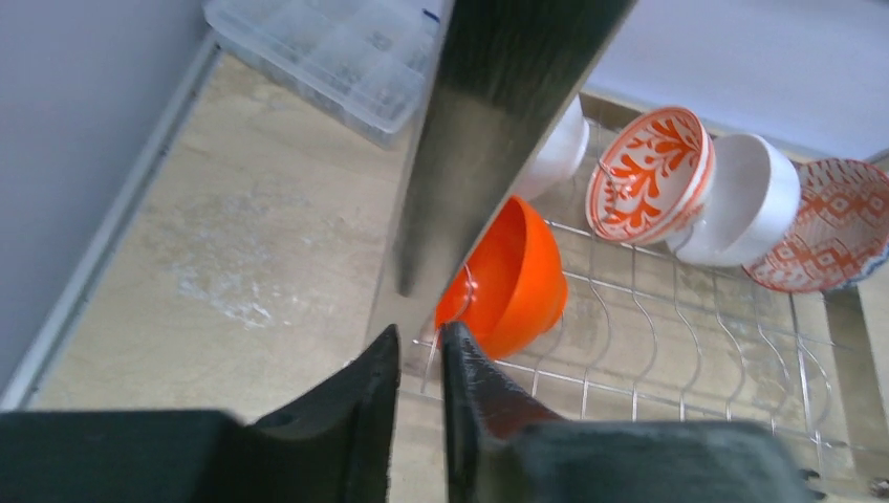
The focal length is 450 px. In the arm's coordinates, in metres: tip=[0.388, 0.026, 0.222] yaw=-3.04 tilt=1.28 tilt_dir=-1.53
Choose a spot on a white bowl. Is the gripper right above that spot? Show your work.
White bowl: pixel (742, 225)
Where the gripper would land: (384, 407)
Offset right in the image: about 0.252 m
Offset up in the image: about 0.123 m
Image right, in the arm's axes = (cos(yaw), sin(yaw)) = (cos(-3.04), sin(-3.04)) = (-0.995, -0.101)
Image up, in the arm's axes = (-sin(yaw), cos(yaw)) = (0.101, -0.995)
Move = offset right * image right + offset up * image up = 0.252 * (-0.995, -0.101) + 0.123 * (0.101, -0.995) = (-0.238, -0.148) m
Goal = tip + move = (0.388, 0.026) + (-0.238, -0.148) = (0.150, -0.122) m
Distance to move = sqrt((-0.238)^2 + (-0.148)^2) = 0.280 m
Lined up (within 0.02 m)? 0.280 >= 0.02, so no
